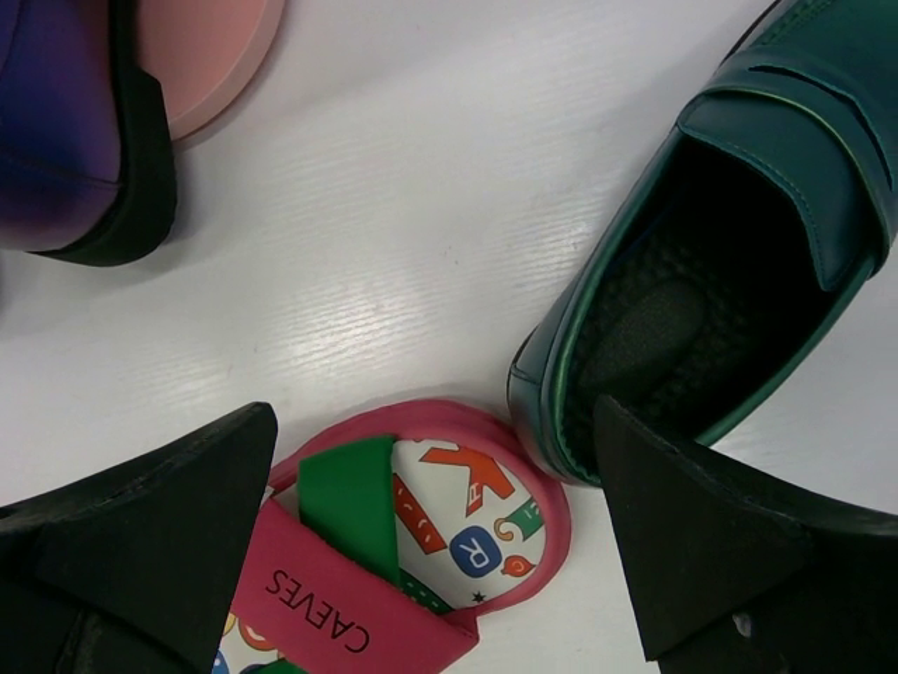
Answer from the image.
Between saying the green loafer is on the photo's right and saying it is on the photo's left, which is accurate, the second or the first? the first
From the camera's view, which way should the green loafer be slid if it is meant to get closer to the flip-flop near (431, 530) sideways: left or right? left
